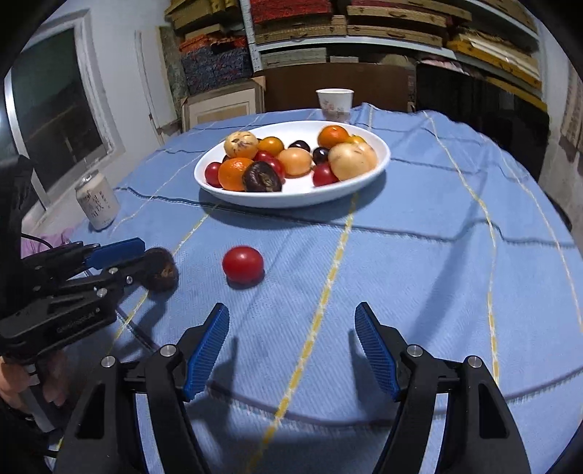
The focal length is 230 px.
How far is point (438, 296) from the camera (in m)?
0.139
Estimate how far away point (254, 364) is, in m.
0.130
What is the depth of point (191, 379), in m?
0.063
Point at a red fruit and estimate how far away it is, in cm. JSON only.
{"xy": [323, 177], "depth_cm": 21.9}
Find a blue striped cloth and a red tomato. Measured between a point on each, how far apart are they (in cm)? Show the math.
Blue striped cloth: pixel (460, 255), depth ≈ 15.3 cm
Red tomato: pixel (241, 262), depth ≈ 15.8 cm
Gap in the image plane ≈ 17.9 cm
Depth gap = 15.8 - 15.3 = 0.5 cm
Straight-line distance = sqrt(gap in the image plane^2 + depth gap^2) = sqrt(17.9^2 + 0.5^2) = 17.9 cm
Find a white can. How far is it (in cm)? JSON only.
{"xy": [102, 199], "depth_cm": 25.5}
